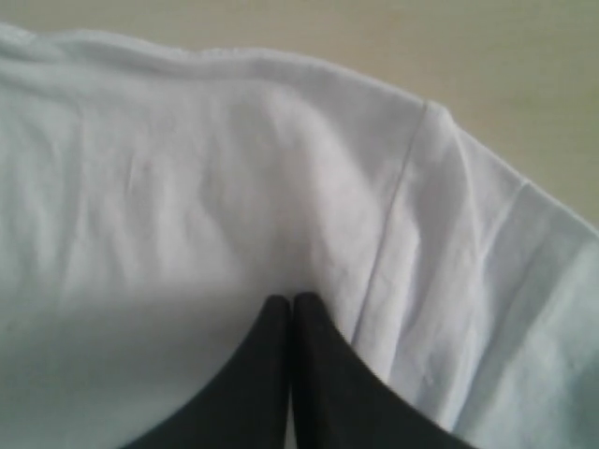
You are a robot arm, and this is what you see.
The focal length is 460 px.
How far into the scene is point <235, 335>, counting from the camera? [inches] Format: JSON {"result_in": 4.9}
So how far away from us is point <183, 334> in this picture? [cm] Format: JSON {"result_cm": 12.5}
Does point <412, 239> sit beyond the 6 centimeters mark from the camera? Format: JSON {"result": true}
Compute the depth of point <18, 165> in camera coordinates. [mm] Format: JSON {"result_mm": 132}
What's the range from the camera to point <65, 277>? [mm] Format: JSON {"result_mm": 127}
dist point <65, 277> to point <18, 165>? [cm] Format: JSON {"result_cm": 3.5}
